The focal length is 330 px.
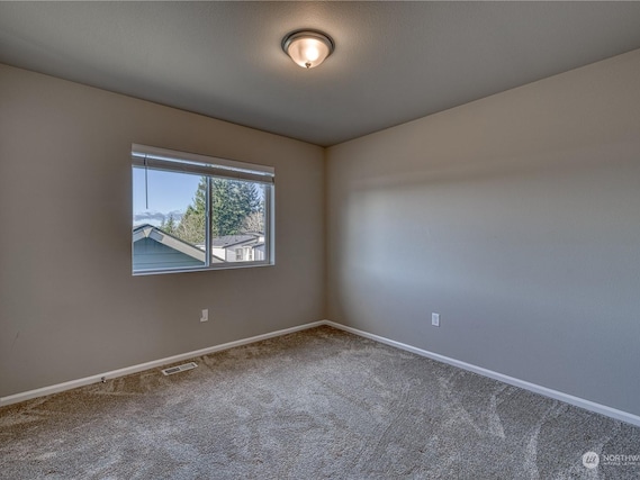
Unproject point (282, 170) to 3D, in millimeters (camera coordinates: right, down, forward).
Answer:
(-446, -826, 3937)

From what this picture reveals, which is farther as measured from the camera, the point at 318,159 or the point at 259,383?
the point at 318,159

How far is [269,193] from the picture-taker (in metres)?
3.88

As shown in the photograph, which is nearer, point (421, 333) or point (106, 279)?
point (106, 279)

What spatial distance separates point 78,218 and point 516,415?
3.50m

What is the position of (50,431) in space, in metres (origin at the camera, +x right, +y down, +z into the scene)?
(-1.67, 1.18, 1.99)

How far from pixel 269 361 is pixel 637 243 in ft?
9.57

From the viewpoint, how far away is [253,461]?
70.7 inches

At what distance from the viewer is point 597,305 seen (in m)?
2.39

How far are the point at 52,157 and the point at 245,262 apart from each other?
1.95 meters

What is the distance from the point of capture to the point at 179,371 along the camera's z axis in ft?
9.49

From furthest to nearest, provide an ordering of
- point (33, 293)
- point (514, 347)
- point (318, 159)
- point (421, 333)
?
point (318, 159), point (421, 333), point (514, 347), point (33, 293)

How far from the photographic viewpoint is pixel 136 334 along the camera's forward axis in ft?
9.36

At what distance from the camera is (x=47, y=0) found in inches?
65.0

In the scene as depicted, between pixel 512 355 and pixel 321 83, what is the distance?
8.76 ft

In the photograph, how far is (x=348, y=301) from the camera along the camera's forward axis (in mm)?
4160

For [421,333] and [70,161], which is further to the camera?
[421,333]

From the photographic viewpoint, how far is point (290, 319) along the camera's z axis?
13.3 feet

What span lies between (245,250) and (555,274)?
2.84 metres

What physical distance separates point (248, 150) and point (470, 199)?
2290mm

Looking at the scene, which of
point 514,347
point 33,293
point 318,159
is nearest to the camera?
point 33,293

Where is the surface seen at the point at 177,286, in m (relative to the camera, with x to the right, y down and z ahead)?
(-1.35, 0.43, 3.10)

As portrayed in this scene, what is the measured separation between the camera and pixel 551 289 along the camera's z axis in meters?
2.58
